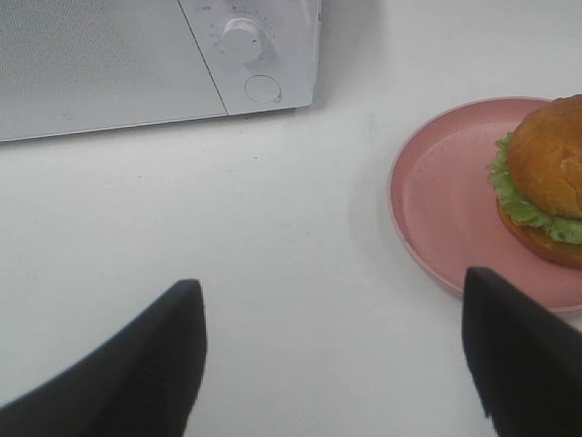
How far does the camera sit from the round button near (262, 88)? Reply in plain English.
It's about 50.2cm away.
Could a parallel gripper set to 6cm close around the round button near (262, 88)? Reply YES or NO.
YES.
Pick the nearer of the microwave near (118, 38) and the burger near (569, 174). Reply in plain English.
Pretty sure it's the burger.
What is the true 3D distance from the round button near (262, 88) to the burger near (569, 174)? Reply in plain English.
The distance is about 29.3cm.
